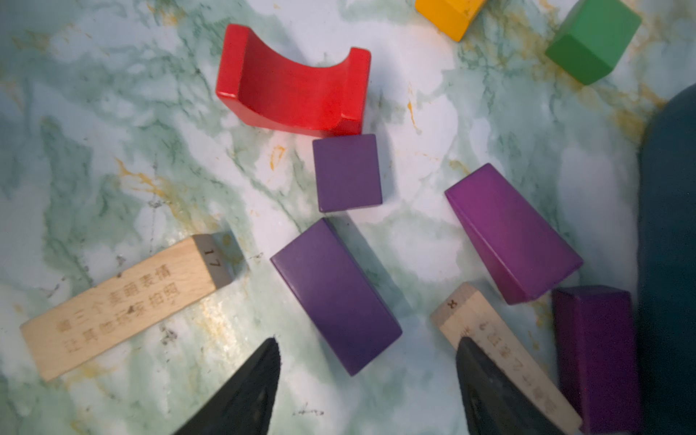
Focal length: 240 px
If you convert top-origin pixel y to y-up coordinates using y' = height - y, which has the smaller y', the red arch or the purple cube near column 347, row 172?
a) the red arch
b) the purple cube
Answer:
b
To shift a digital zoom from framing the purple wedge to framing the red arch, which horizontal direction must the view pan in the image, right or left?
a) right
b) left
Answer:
b
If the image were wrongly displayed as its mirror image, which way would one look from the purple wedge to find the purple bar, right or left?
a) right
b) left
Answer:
a
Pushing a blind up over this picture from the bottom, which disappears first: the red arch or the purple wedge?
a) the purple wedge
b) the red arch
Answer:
a
